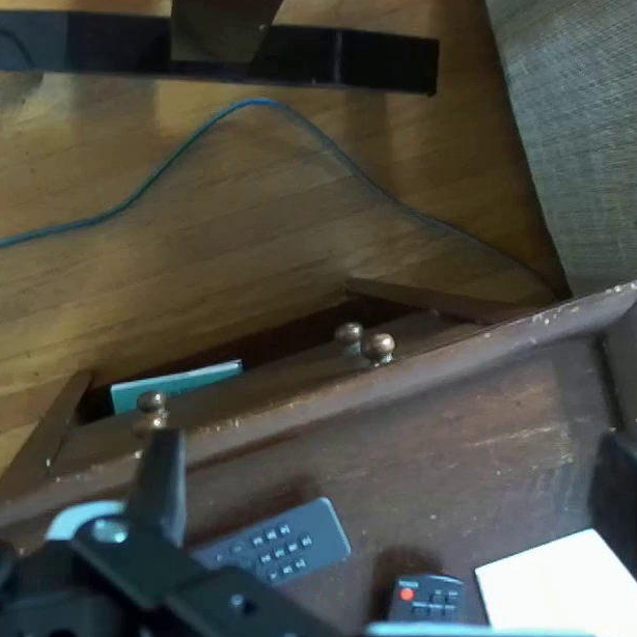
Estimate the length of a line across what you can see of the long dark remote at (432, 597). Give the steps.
True span ≈ 4.7 cm
Endpoints: (393, 597), (462, 598)
Span in pixels = √((462 - 393)² + (598 - 597)²) = 69 px
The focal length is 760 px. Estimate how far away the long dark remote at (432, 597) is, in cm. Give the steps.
Depth = focal length × true span / span in pixels = 760 × 4.7 / 69 = 51.8 cm
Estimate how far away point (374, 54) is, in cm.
103.5
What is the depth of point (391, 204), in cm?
114.5
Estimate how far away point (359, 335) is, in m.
0.685
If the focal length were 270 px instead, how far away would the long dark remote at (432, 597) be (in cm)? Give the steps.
Depth = focal length × true span / span in pixels = 270 × 4.7 / 69 = 18.4 cm
